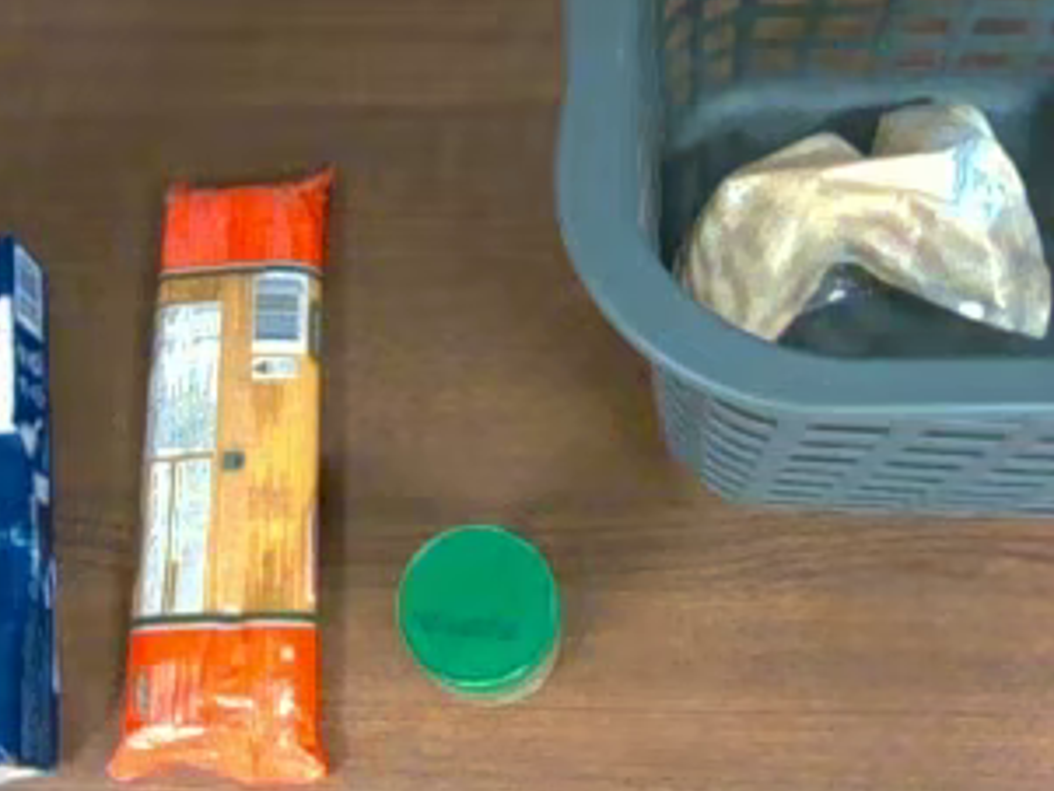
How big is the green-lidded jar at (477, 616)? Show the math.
Actual size ≈ 6.8 cm
Edges: (477, 526), (477, 698)
Apparent size = 698 - 526 = 172 px
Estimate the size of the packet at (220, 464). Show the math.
Actual size ≈ 28.9 cm
Edges: (217, 767), (223, 190)
Apparent size = √((223 - 217)² + (767 - 190)²) = 577 px
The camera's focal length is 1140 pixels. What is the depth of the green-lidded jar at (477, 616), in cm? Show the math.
Distance = focal length × actual size / apparent size = 1140 × 6.8 / 172 = 45.1 cm
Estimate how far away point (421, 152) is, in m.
0.633
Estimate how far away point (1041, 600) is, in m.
0.523
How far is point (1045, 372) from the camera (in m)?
0.271
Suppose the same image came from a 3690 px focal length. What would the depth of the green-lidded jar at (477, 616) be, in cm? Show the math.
Distance = focal length × actual size / apparent size = 3690 × 6.8 / 172 = 145.9 cm
